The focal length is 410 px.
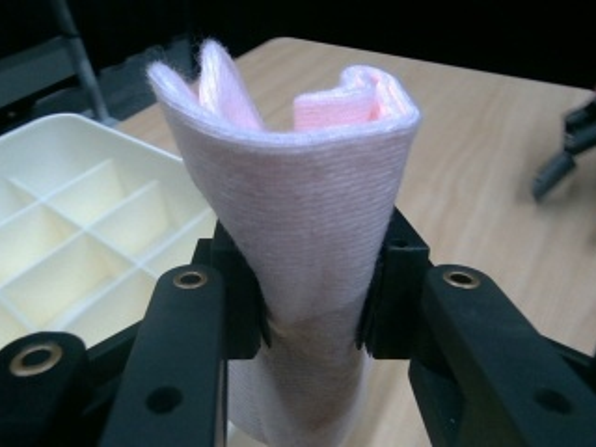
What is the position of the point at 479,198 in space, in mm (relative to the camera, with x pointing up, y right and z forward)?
(22, 157, 361)

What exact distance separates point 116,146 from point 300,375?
0.27 m

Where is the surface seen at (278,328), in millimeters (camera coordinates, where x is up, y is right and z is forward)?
(-23, -4, 88)

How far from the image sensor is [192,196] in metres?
0.28

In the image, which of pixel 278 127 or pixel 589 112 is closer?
pixel 589 112

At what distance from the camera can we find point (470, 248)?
31.5cm

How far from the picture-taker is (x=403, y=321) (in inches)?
3.47

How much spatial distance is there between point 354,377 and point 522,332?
0.05 metres

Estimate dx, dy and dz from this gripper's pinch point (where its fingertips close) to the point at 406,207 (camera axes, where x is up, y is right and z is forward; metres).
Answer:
(0.016, 0.090, 0.240)

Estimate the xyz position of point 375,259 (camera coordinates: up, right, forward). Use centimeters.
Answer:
(-0.7, 1.5, 8.2)

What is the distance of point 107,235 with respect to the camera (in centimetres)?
27.7

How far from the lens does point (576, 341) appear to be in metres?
0.26

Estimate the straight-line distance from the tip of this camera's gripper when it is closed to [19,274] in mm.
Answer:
209

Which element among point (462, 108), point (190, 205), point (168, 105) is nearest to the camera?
point (168, 105)

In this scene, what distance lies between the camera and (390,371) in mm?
241

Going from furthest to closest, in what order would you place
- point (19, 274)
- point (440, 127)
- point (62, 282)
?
point (440, 127) → point (62, 282) → point (19, 274)

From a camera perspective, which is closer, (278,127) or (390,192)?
(390,192)

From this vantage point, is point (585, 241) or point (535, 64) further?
point (535, 64)

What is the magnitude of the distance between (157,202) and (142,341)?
262 millimetres

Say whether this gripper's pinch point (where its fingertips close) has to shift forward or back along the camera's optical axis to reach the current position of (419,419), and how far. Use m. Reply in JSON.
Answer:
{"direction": "forward", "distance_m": 0.108}

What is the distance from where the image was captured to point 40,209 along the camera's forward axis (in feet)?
0.92

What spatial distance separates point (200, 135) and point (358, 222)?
0.099ft

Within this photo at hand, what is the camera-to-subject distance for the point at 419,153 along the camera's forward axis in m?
0.41

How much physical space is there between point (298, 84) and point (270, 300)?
1.638ft

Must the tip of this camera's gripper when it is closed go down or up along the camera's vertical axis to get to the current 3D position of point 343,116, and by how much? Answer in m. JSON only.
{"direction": "up", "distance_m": 0.024}

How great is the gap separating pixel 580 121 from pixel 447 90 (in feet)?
0.68

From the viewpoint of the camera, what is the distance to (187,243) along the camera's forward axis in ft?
0.87
